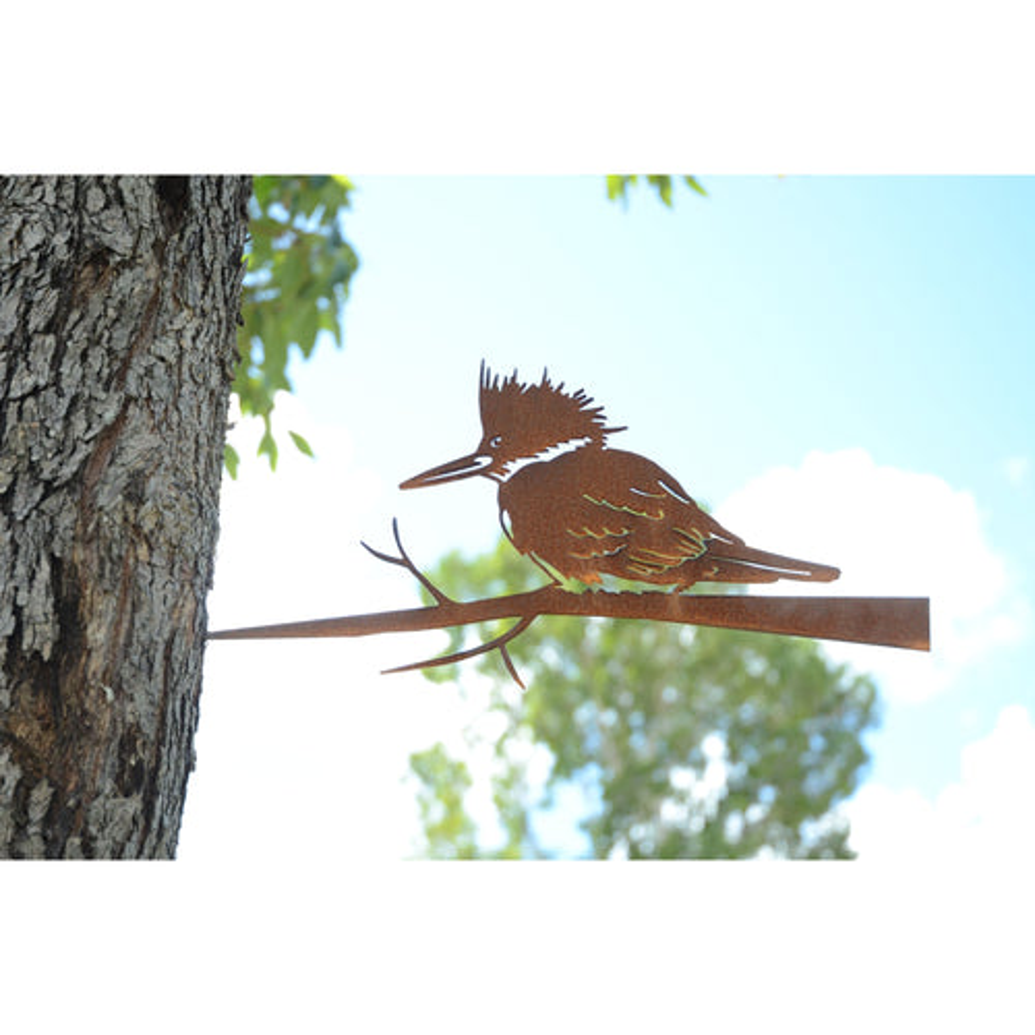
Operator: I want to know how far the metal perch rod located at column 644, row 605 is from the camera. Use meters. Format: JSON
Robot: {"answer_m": 1.012}
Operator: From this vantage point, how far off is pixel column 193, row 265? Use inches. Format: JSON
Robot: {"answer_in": 41.5}
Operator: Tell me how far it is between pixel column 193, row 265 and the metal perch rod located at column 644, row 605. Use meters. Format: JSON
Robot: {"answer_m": 0.331}
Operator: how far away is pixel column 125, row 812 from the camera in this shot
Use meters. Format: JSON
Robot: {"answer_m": 0.937}
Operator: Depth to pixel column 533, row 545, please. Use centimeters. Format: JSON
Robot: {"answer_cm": 102.6}
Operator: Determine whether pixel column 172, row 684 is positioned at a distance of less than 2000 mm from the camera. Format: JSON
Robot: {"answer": true}
